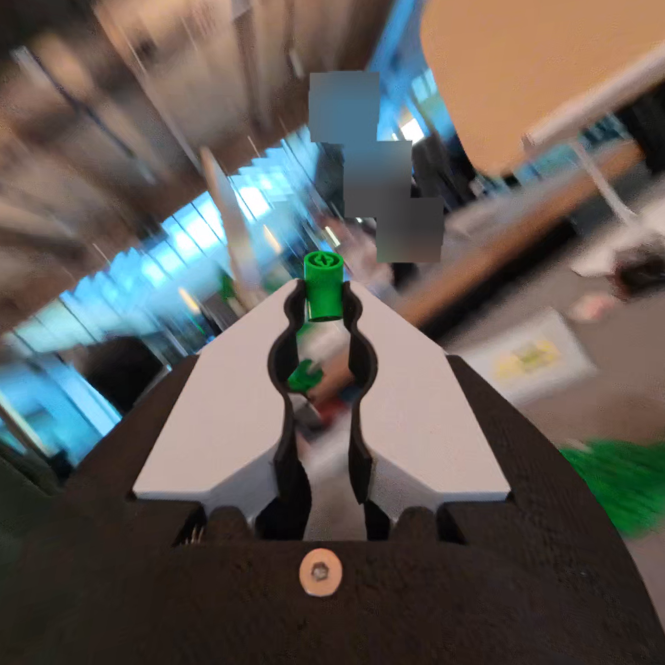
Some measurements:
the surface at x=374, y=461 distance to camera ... 71 millimeters
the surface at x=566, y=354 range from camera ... 327 millimeters
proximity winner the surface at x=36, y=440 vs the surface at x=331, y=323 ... the surface at x=331, y=323
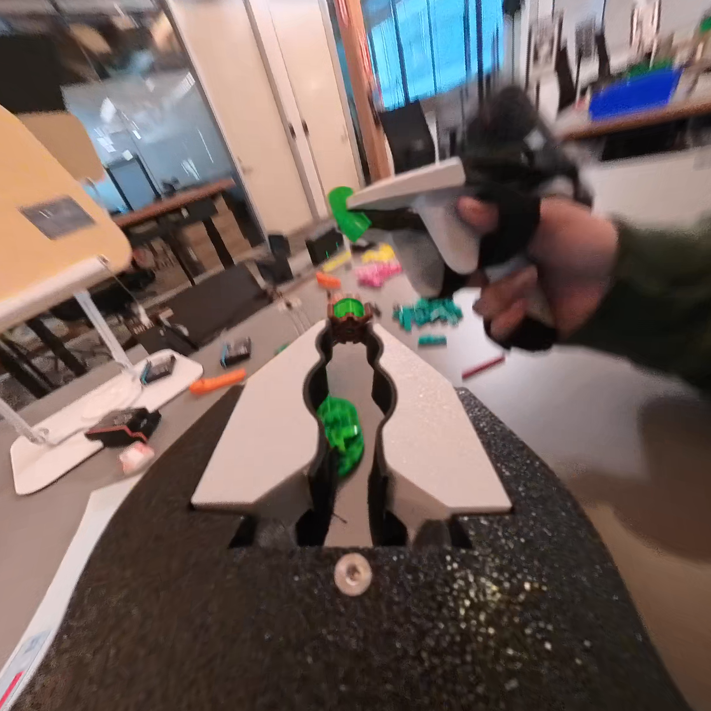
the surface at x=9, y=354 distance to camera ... 1436 millimeters
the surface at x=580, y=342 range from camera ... 212 millimeters
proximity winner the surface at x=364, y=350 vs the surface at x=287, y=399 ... the surface at x=287, y=399
